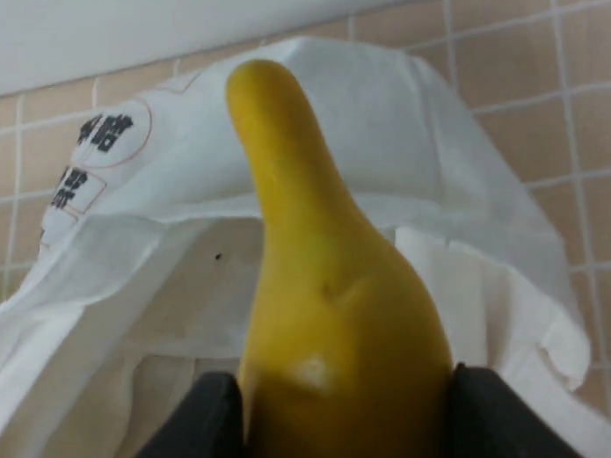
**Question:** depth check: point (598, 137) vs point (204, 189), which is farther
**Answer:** point (598, 137)

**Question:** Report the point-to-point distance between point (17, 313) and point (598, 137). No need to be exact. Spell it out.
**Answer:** twenty-five centimetres

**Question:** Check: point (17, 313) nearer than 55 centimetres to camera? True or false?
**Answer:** true

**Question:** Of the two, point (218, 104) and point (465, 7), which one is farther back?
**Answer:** point (465, 7)

